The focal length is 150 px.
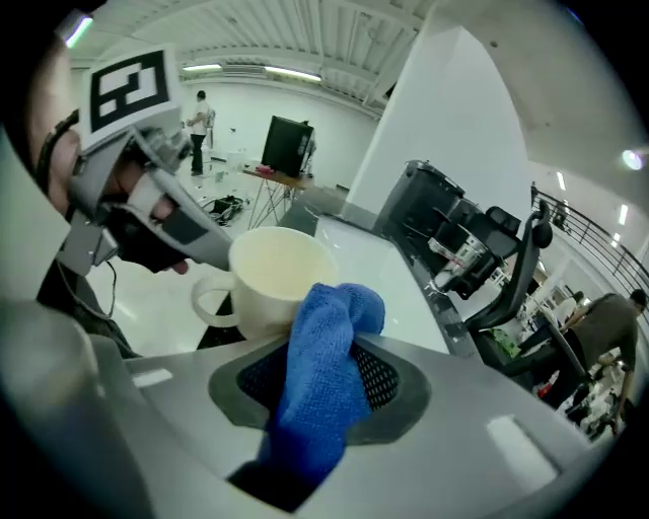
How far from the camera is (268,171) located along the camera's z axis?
3.933 ft

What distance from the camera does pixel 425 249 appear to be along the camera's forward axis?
1161 millimetres

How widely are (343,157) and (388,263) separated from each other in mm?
4158

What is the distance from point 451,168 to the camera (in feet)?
3.86

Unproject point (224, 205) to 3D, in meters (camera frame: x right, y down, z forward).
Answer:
(-1.185, -0.607, 1.599)

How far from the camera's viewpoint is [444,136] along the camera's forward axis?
1.01 meters

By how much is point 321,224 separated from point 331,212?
10.8 cm

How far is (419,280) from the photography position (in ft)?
1.30

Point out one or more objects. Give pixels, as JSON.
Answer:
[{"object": "cloth", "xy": [331, 346]}, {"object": "mug", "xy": [268, 273]}]

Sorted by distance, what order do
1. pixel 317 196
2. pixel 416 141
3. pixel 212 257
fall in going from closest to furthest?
pixel 212 257, pixel 317 196, pixel 416 141

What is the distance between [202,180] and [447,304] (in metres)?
3.42

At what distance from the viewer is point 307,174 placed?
1652 mm

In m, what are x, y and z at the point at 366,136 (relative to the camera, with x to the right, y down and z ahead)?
(1.097, -3.067, 3.262)

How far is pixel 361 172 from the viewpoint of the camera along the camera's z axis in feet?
3.24

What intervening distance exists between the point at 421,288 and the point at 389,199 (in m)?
1.16

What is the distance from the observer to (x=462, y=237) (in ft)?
3.96

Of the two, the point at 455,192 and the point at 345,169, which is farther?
the point at 345,169

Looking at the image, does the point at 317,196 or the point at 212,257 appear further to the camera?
the point at 317,196
